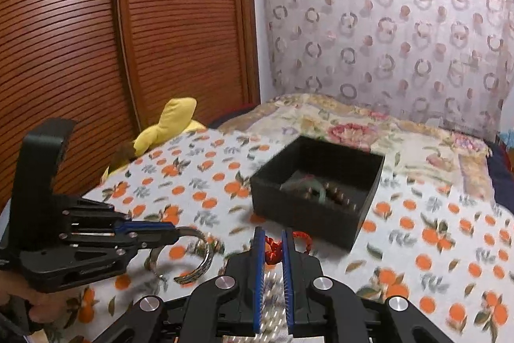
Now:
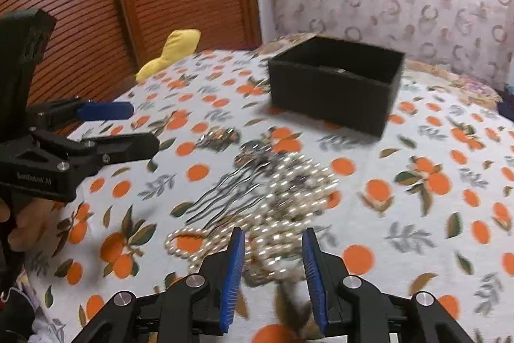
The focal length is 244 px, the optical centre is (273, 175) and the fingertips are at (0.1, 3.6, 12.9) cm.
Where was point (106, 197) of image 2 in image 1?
[109, 287]
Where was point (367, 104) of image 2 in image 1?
[339, 226]
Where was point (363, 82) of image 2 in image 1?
[335, 210]
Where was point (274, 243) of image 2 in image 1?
out of view
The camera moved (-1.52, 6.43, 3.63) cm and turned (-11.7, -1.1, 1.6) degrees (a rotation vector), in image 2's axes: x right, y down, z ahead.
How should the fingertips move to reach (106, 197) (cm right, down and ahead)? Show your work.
Match in image 1: (109, 287)
Lens distortion: too large to triangulate
Estimated depth ≈ 19.4 cm
Right of the camera ≈ -16.1 cm
Down from the camera ≈ 2.1 cm
From the fingertips = (right, down, depth) − fingertips = (-16.1, 2.1, 19.4) − (0.1, 3.6, 12.9) = (-16.2, -1.5, 6.5) cm
Would closing now pinch that exact spot? no
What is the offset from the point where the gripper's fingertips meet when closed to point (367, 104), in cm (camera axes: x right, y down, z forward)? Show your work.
Match in image 1: (339, 226)
Lens distortion: too large to triangulate
Estimated depth ≈ 20.1 cm
Right of the camera ≈ 8.5 cm
Down from the camera ≈ -6.4 cm
From the fingertips = (right, down, depth) − fingertips = (8.5, -6.4, 20.1) − (0.1, 3.6, 12.9) = (8.4, -10.0, 7.2) cm
Would closing now pinch that exact spot? no
